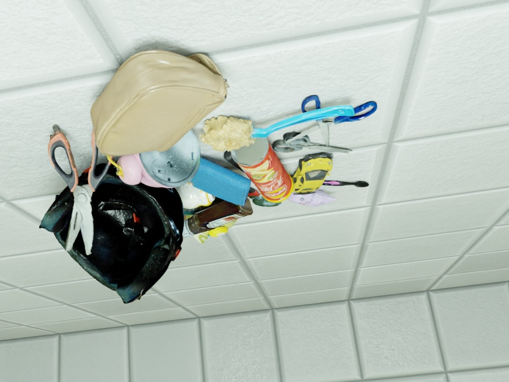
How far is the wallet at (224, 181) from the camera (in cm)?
107.4
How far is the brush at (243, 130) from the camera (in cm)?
91.7
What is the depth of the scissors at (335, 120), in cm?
95.2
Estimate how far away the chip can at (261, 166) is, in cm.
106.2
